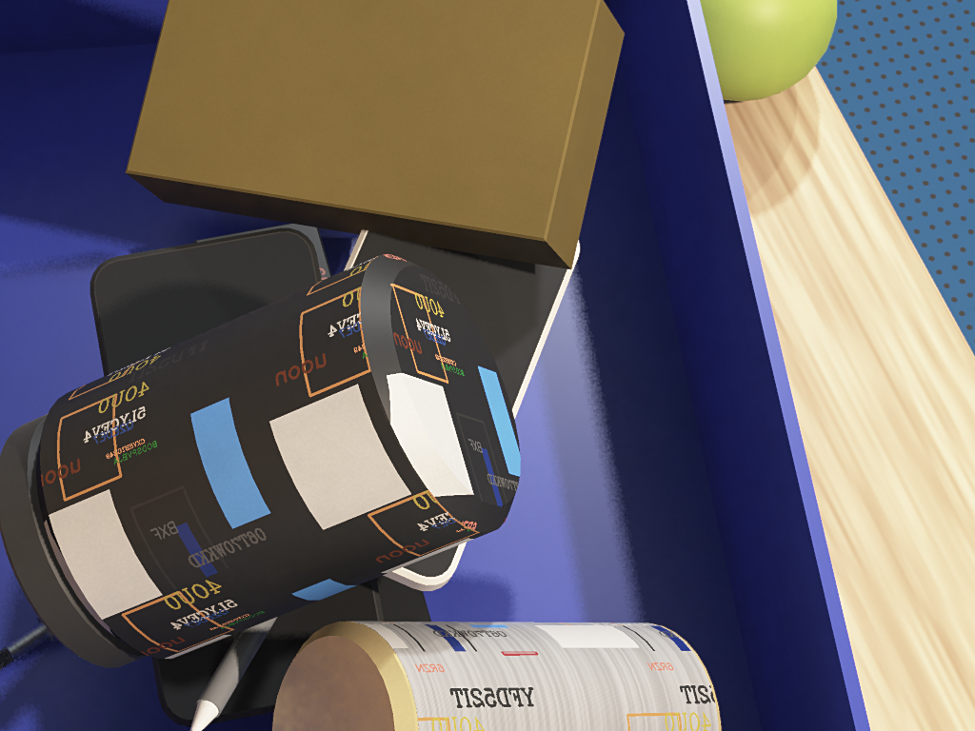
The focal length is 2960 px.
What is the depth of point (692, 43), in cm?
100.4
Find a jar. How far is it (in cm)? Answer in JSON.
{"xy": [260, 466], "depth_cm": 81.8}
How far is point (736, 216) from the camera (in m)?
0.959
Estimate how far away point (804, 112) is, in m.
1.137
